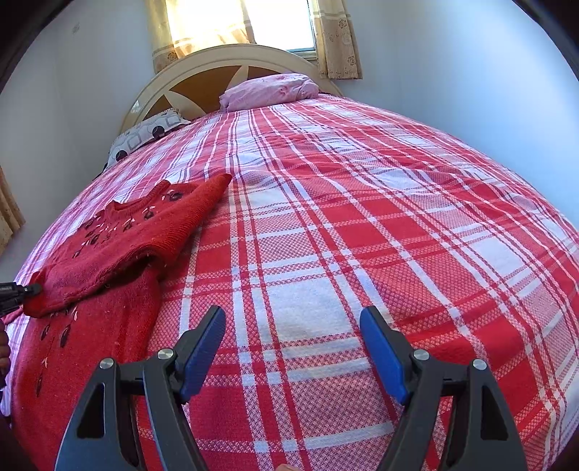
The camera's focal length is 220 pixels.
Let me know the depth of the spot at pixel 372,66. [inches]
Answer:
49.2 in
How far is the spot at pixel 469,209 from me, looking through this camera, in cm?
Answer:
18.1 cm
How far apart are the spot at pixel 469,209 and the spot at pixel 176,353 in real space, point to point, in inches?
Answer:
10.8 in
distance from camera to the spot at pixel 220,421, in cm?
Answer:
8.2 cm
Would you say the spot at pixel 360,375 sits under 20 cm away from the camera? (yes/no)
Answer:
yes
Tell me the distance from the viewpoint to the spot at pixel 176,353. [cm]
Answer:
7.0 cm
